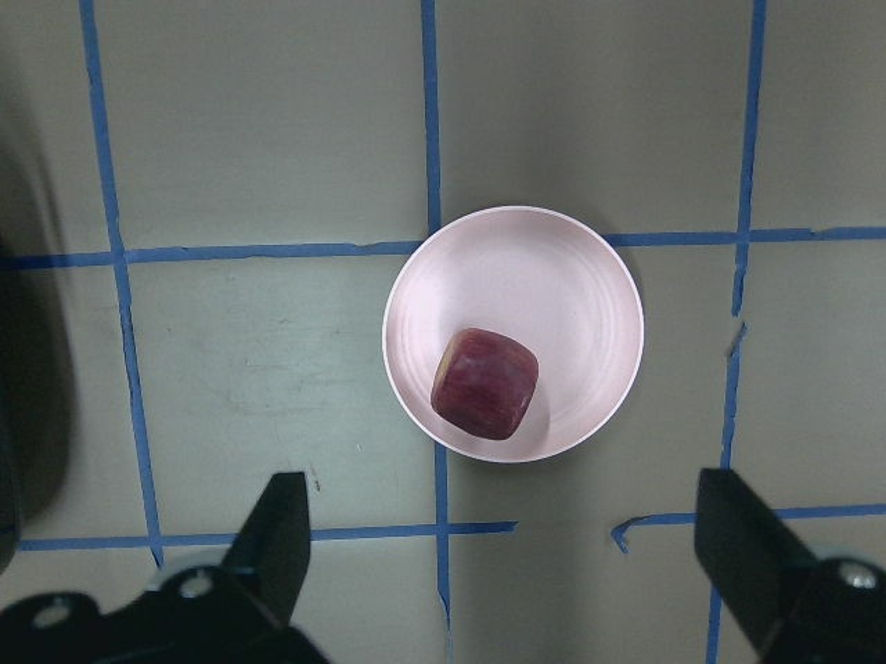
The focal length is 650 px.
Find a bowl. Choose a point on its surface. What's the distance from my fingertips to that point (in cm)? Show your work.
Where the fingertips would meet: pixel (501, 486), depth: about 15.9 cm
Bowl: pixel (523, 273), depth: about 50.0 cm
Forward = object depth - fingertip depth = 50.0 - 15.9 = 34.1 cm
Right of the fingertips: about 4.2 cm
Down from the fingertips: about -8.2 cm
Total distance = sqrt(forward^2 + right^2 + down^2) = sqrt(34.1^2 + 4.2^2 + (-8.2)^2) = 35.3 cm
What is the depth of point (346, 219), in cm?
48.8
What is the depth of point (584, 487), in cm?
54.3
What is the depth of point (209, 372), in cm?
50.9
